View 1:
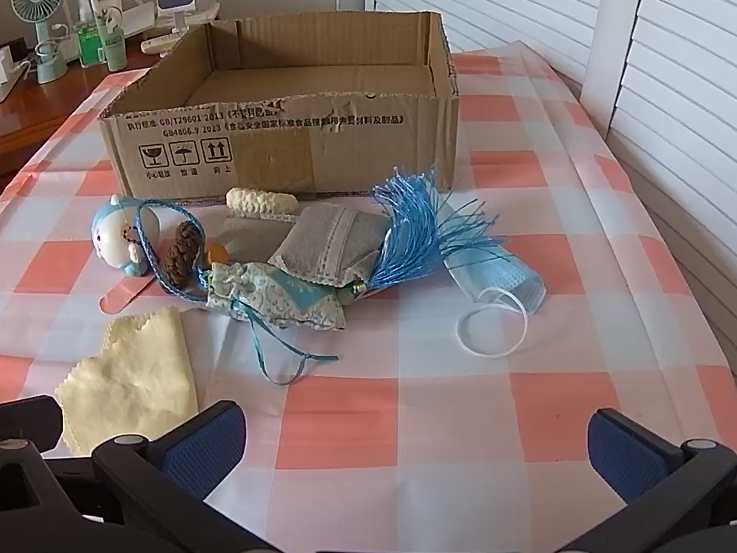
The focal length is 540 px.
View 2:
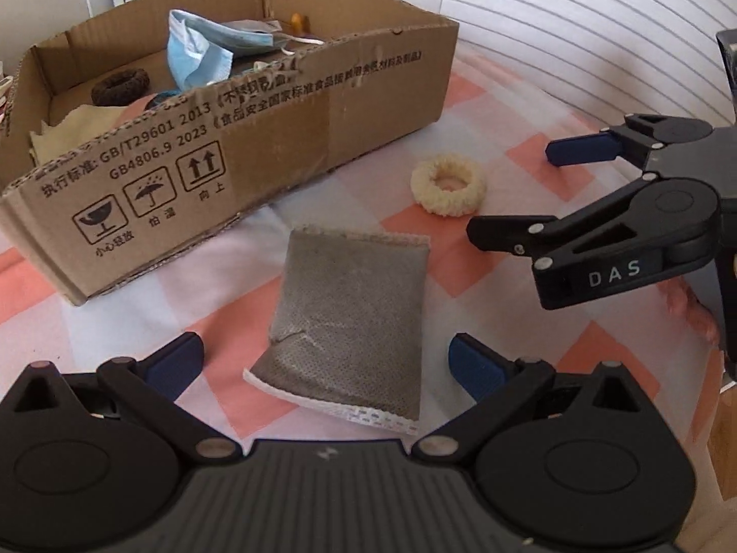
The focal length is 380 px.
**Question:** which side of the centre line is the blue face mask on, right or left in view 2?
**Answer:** left

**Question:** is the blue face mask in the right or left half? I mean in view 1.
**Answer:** right

